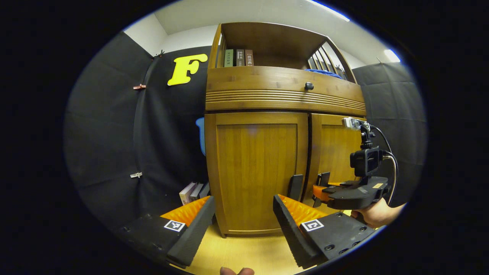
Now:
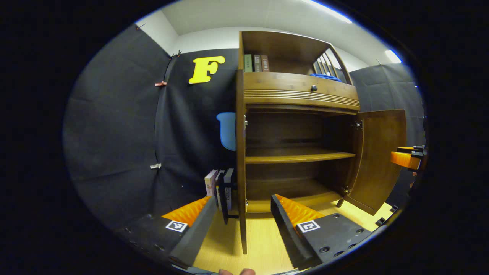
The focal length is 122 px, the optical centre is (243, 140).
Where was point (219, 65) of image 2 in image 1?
[200, 63]
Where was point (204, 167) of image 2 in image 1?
[184, 176]
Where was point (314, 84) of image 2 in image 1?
[310, 80]
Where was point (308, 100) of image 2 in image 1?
[301, 103]
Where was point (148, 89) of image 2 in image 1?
[125, 93]
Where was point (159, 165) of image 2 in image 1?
[140, 174]
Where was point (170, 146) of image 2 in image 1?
[150, 154]
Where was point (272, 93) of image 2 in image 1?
[251, 94]
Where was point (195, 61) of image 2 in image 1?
[175, 60]
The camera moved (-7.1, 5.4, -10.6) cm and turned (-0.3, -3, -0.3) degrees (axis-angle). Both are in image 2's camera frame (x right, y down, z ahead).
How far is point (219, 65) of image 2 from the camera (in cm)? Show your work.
Match in image 1: (200, 63)
Lens distortion: too large to triangulate
Depth by eye ≈ 78.9 cm
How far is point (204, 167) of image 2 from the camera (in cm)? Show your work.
Match in image 1: (184, 176)
Lens distortion: too large to triangulate
Depth by eye ≈ 88.3 cm
